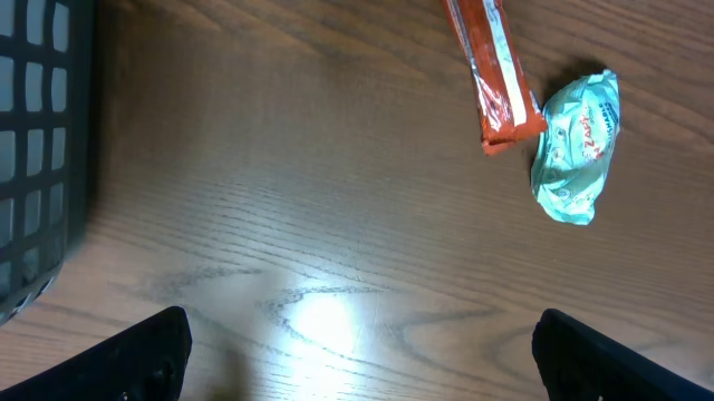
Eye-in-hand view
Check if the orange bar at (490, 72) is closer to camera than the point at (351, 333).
yes

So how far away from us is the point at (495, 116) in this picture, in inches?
about 10.9 in

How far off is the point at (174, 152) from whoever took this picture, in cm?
about 28.7 cm

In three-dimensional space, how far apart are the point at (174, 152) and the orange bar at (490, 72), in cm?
about 25.1 cm

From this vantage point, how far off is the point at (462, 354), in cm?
about 34.8 cm

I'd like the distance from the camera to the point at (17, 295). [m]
about 0.201 m

